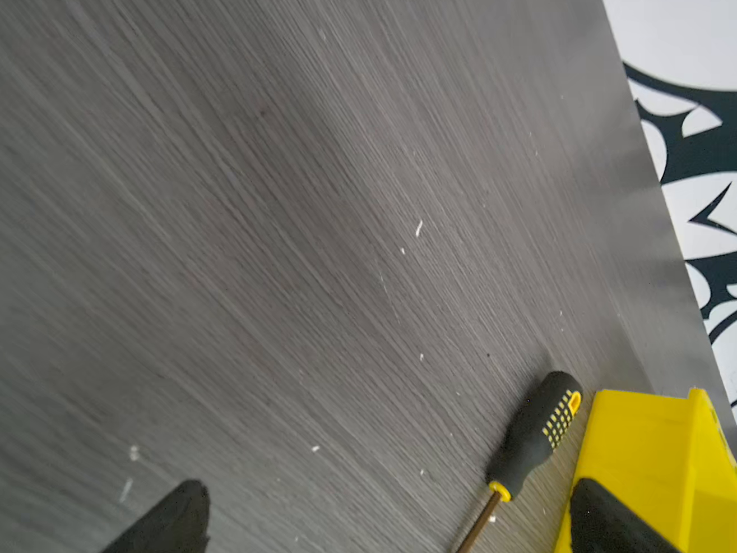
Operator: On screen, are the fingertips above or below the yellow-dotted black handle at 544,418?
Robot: Below.
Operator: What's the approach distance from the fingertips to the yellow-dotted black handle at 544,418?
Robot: 0.124m forward.
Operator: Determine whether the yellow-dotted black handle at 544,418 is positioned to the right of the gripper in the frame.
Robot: yes
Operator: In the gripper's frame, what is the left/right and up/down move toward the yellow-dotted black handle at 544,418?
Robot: 0.113m right, 0.091m down.
